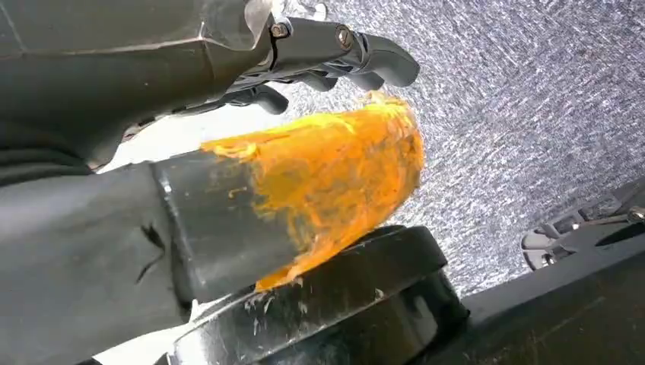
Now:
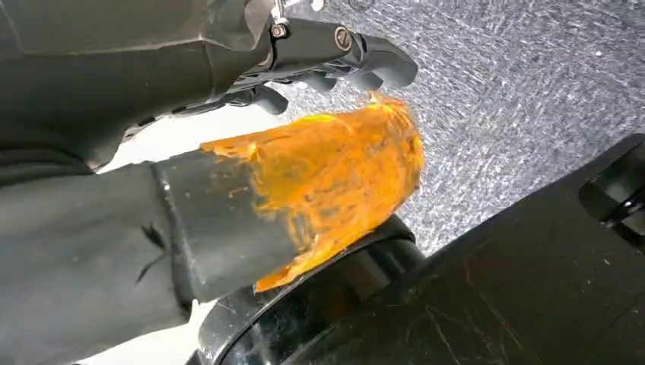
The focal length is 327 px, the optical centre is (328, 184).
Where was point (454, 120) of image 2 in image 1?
[473, 98]
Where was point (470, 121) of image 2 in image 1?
[489, 104]
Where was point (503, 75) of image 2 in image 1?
[540, 63]
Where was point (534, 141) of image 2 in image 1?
[550, 140]
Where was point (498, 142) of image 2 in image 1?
[512, 133]
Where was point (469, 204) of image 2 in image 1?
[464, 189]
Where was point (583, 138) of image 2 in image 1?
[602, 150]
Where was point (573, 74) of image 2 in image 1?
[616, 78]
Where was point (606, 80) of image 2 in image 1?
out of view
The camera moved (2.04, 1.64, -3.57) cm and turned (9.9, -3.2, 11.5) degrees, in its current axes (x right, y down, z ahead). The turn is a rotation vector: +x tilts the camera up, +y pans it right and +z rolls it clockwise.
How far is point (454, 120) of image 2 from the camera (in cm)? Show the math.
In image 1: (473, 98)
Lens distortion: small
With the camera's turn undone = (473, 98) rotated by (-9.9, 3.2, -11.5) degrees = (475, 126)
Disparity in x = 475 - 454 = 21 px
Pixels from centre = 475 - 328 = 147 px
Depth = (focal length * move right - pixels from centre * move ahead) / disparity = (327 * 2.04 - 147 * (-3.57)) / 21 = (667.08 - (-524.79)) / 21 = 1191.87 / 21 = 56.8 cm
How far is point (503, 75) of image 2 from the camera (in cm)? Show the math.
In image 1: (540, 63)
Lens distortion: small
With the camera's turn undone = (540, 63) rotated by (-9.9, 3.2, -11.5) degrees = (531, 81)
Disparity in x = 531 - 503 = 28 px
Pixels from centre = 531 - 328 = 203 px
Depth = (focal length * move right - pixels from centre * move ahead) / disparity = (327 * 2.04 - 203 * (-3.57)) / 28 = (667.08 - (-724.71)) / 28 = 1391.79 / 28 = 49.7 cm
